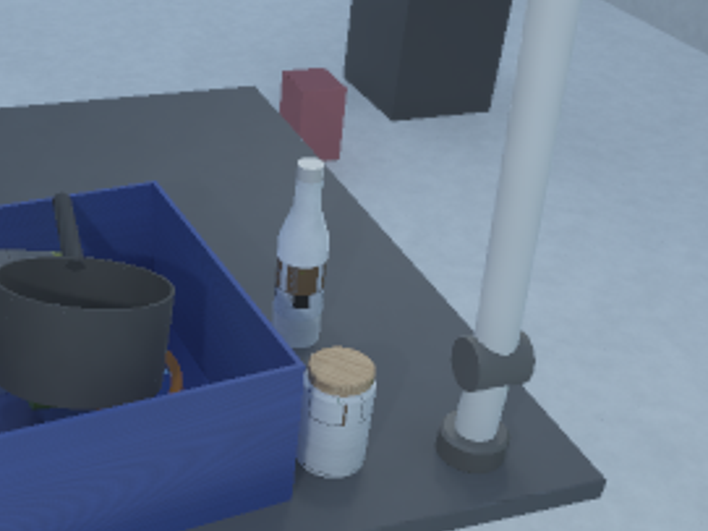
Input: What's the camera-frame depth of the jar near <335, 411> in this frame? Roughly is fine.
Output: 37 inches
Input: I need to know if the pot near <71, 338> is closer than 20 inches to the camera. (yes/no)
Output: no
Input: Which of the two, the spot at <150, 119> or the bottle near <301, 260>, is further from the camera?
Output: the spot at <150, 119>
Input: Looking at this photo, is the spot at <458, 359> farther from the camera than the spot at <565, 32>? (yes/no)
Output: yes
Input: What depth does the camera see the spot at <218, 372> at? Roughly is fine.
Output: 42 inches
